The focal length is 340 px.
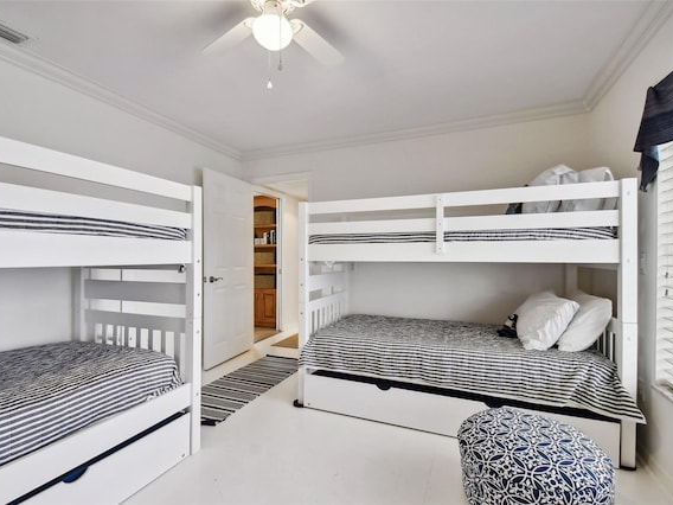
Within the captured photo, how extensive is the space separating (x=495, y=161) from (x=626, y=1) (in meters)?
1.46

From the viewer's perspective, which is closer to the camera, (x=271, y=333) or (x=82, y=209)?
(x=82, y=209)

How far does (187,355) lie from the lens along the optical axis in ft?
6.13

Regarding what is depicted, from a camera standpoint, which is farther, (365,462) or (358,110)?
(358,110)

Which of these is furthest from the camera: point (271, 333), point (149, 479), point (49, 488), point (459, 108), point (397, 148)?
point (271, 333)

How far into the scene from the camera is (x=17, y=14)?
173 centimetres

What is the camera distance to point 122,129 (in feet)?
8.87

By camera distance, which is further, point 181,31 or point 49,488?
point 181,31

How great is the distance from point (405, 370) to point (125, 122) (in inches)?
113

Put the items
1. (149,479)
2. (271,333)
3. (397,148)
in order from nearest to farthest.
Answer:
(149,479), (397,148), (271,333)

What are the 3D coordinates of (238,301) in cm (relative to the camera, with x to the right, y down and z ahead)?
(-110, 55, 378)

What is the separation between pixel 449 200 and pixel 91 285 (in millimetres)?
2500

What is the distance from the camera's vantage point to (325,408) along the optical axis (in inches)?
94.1

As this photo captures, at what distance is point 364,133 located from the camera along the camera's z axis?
341cm

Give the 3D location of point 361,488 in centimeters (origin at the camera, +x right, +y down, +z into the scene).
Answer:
(12, 112, 161)

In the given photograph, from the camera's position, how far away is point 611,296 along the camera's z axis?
2.42 meters

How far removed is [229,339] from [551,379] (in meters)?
2.87

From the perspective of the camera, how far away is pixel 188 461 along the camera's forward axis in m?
1.78

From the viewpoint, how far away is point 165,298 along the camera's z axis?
3004 mm

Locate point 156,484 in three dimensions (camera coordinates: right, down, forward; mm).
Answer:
(-858, 1104, 1595)

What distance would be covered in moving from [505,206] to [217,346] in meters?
3.01

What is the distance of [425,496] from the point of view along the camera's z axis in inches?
62.0

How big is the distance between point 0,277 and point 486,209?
3.56 m
